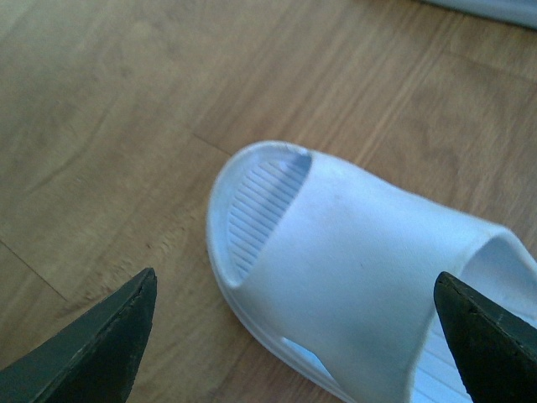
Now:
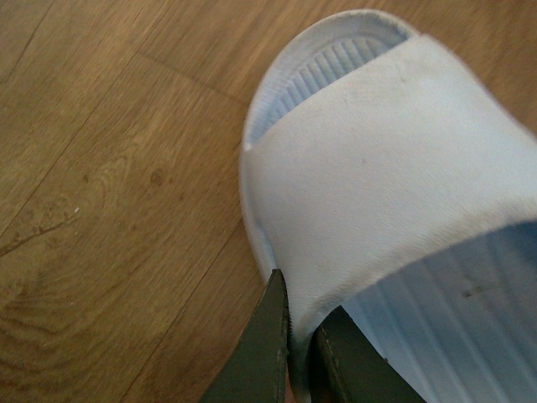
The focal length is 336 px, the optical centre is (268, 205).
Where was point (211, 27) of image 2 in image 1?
[257, 117]
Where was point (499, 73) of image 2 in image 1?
[506, 171]
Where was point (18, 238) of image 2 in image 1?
[88, 296]
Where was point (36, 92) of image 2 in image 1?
[105, 167]
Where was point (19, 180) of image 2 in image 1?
[90, 244]
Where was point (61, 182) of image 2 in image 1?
[126, 248]
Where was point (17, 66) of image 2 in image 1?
[89, 143]
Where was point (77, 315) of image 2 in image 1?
[140, 368]
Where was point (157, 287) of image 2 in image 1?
[211, 347]
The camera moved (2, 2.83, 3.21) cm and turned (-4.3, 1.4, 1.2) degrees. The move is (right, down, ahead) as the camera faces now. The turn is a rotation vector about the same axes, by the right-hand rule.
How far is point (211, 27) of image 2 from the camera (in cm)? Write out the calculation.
Match in image 1: (257, 117)
Lens distortion: small
With the camera's turn undone = (257, 117) rotated by (4.3, -1.4, -1.2) degrees = (246, 90)
Parallax in y = 90 − 27 = 63 px
Pixels from centre = 90 − 205 = -115 px
Depth = (focal length × move down − pixels from centre × move ahead) ÷ parallax = (336 × 2.83 − (-115) × 3.21) ÷ 63 = (950.88 − (-369.15)) ÷ 63 = 1320.03 ÷ 63 = 21.0 cm
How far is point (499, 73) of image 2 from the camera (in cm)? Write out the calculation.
Match in image 1: (506, 171)
Lens distortion: small
With the camera's turn undone = (506, 171) rotated by (4.3, -1.4, -1.2) degrees = (495, 141)
Parallax in y = 141 − 73 = 68 px
Pixels from centre = 141 − 205 = -64 px
Depth = (focal length × move down − pixels from centre × move ahead) ÷ parallax = (336 × 2.83 − (-64) × 3.21) ÷ 68 = (950.88 − (-205.44)) ÷ 68 = 1156.32 ÷ 68 = 17.0 cm
